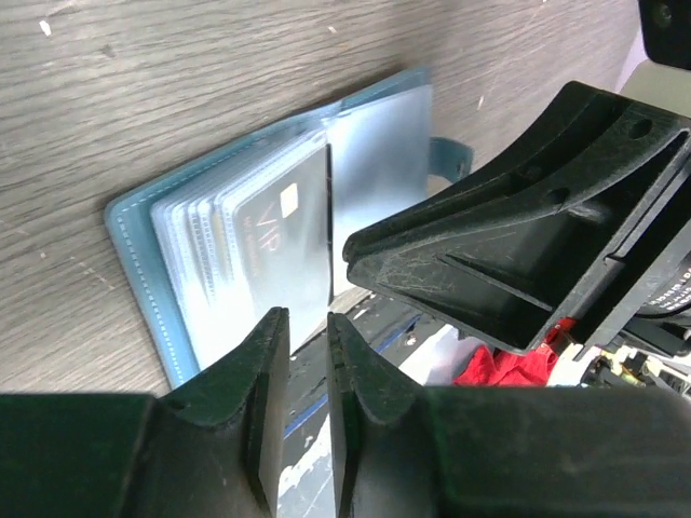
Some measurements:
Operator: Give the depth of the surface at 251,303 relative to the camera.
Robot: Approx. 16.9 cm.
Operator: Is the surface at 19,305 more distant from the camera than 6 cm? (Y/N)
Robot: Y.
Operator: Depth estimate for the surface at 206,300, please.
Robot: Approx. 15.9 cm.
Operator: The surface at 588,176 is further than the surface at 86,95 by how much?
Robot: Approx. 5.1 cm.
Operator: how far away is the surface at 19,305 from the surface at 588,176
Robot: Approx. 18.4 cm.
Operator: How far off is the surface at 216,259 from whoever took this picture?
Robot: Approx. 15.0 cm.
